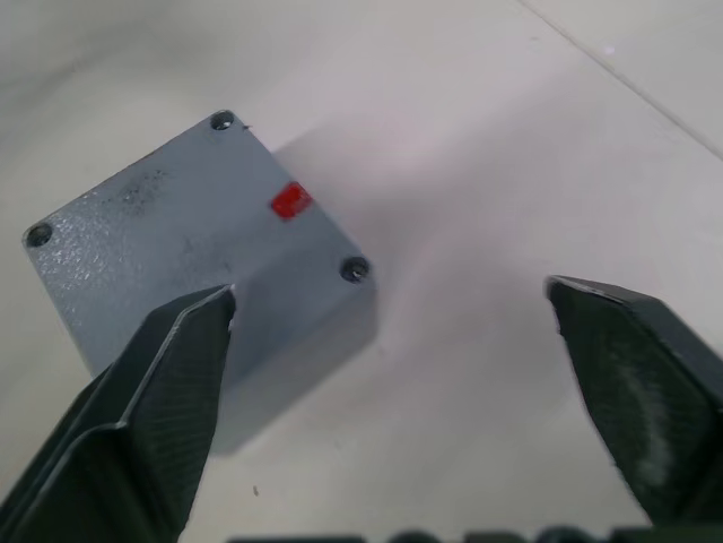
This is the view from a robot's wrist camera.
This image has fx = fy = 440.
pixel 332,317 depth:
4 inches
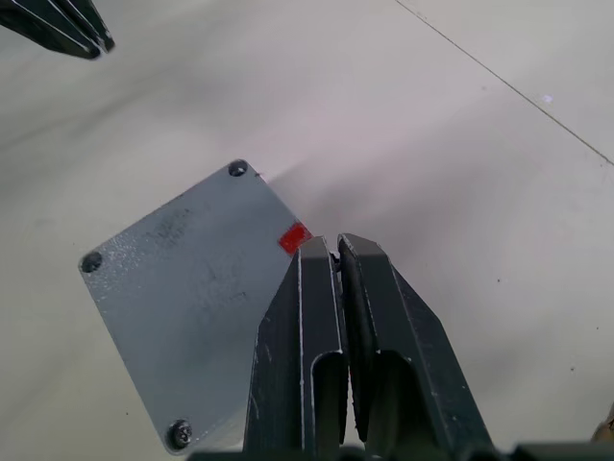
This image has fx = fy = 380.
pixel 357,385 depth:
3 inches
